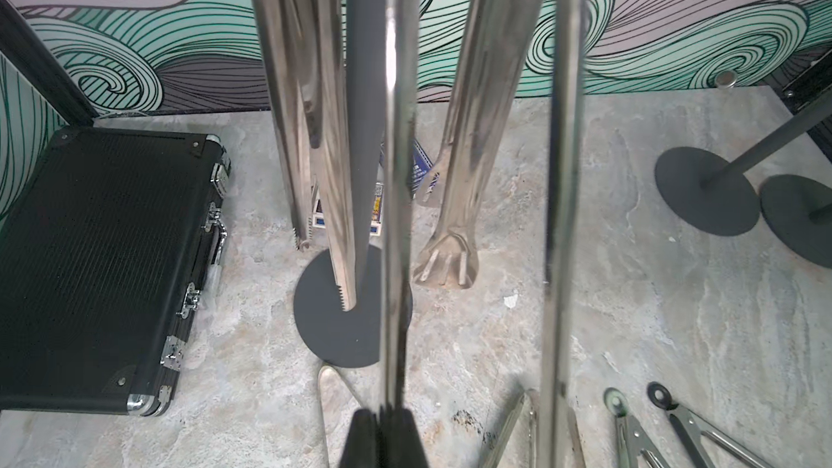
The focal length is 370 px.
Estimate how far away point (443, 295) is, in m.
0.460
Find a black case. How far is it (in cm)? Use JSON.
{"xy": [73, 322], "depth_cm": 37.4}
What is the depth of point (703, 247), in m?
0.500
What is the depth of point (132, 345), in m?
0.366
